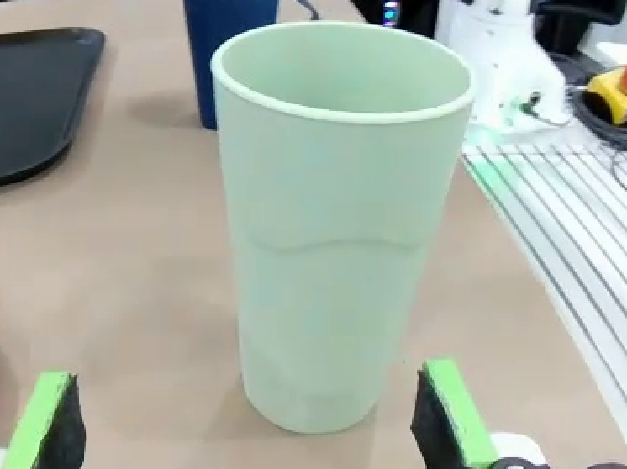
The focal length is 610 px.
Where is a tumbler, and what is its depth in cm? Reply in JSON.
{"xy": [337, 227], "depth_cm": 18.2}
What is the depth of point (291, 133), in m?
0.17
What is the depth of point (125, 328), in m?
0.31
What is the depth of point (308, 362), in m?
0.22
